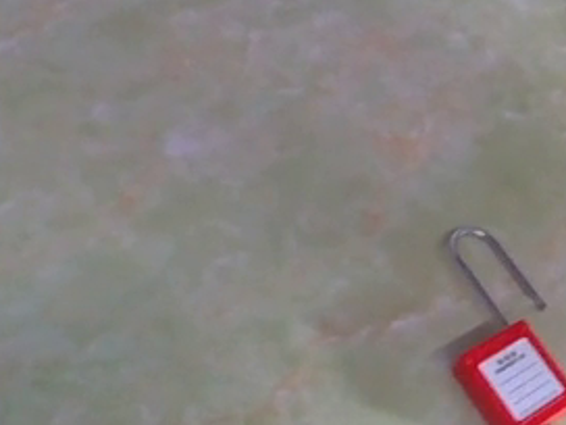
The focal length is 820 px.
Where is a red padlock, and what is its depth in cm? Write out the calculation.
Pixel: (510, 373)
Opposite edges: (468, 391), (553, 358)
Size in pixels = sqrt((553 - 468)^2 + (391 - 358)^2) = 91 px
True size ≈ 4.2 cm
Depth = focal length * true size / size in pixels = 820 * 4.2 / 91 = 37.8 cm
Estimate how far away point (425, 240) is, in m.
0.419
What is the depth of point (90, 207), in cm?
40.0
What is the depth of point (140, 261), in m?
0.389
